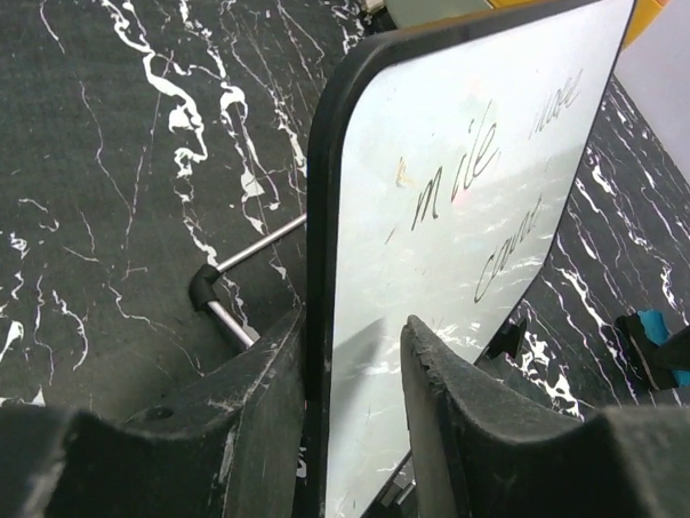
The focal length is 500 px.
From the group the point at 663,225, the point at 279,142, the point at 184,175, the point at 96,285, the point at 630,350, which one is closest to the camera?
the point at 96,285

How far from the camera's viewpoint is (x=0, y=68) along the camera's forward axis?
0.913 feet

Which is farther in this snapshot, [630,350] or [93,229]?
[630,350]

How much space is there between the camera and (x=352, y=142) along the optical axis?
10.4cm

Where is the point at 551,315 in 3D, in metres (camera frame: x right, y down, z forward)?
(0.174, 0.047, 0.410)

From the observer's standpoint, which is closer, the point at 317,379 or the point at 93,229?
the point at 317,379

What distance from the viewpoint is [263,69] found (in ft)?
1.25

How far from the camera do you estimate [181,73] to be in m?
0.34

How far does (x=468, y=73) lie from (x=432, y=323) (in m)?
0.10

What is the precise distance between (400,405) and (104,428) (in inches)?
6.87

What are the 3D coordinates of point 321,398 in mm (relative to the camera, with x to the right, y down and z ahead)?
(-7, 40, 140)

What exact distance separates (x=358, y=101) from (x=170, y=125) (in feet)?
0.82

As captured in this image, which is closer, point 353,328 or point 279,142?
point 353,328

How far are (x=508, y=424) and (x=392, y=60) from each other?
0.07 m

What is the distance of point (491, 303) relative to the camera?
10.57 inches

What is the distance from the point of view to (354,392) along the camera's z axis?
0.516ft

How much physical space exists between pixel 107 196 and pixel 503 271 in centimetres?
21.9

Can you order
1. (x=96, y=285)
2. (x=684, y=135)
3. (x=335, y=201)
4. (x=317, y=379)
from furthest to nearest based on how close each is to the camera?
(x=684, y=135)
(x=96, y=285)
(x=317, y=379)
(x=335, y=201)

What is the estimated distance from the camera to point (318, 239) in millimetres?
112

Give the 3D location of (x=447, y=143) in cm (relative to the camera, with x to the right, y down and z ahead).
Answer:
(2.9, -3.3, 14.2)

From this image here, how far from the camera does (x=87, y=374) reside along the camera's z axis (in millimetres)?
229

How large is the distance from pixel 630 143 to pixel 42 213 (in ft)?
2.27

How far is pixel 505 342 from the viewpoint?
1.163ft
